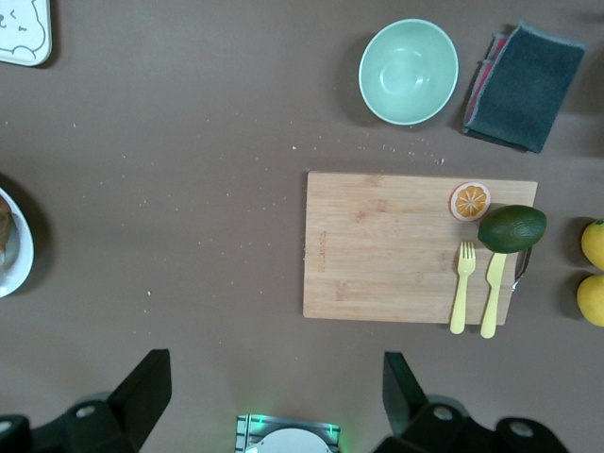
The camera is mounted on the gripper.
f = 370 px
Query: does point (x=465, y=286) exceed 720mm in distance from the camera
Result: Nope
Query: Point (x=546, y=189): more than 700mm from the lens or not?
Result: Nope
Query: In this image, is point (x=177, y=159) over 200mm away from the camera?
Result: Yep
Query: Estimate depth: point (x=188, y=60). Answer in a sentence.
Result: From the lens, point (x=188, y=60) is about 496mm away.
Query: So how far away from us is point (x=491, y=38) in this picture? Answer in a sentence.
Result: The z-distance from the camera to point (x=491, y=38) is 474mm.
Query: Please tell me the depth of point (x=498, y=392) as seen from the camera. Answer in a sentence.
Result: The depth of point (x=498, y=392) is 645mm.
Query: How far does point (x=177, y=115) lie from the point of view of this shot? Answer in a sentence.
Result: The range from the camera to point (x=177, y=115) is 518mm.
